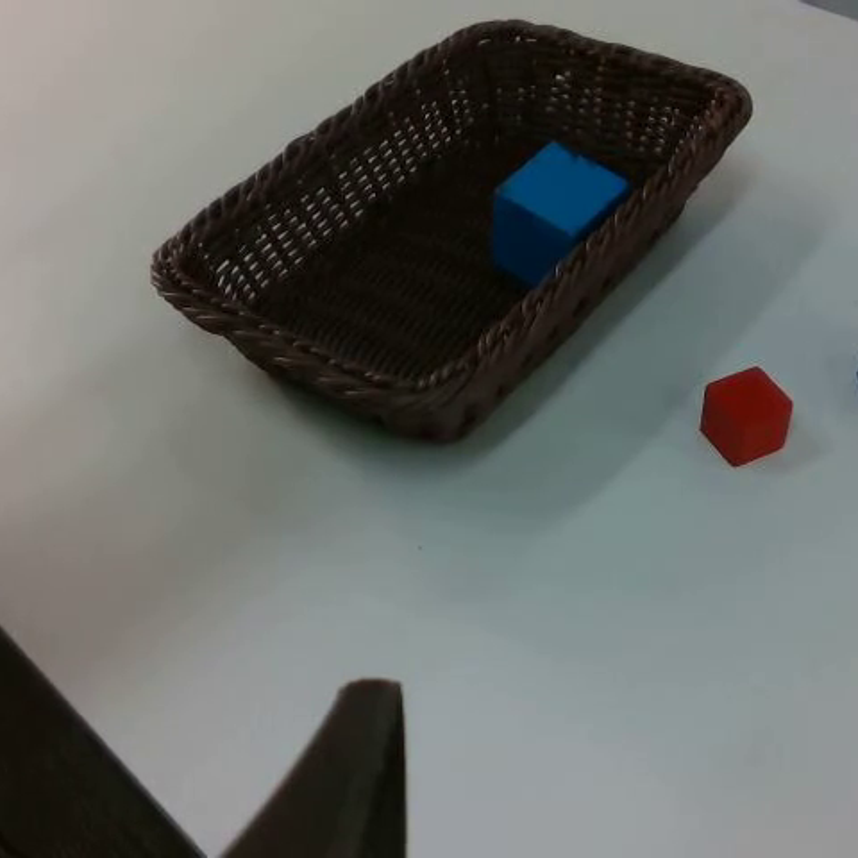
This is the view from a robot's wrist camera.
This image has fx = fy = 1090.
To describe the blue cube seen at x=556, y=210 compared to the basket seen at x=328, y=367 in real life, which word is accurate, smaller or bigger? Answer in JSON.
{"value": "smaller"}
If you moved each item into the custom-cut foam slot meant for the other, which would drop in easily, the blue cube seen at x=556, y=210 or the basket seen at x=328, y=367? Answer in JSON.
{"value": "the blue cube"}
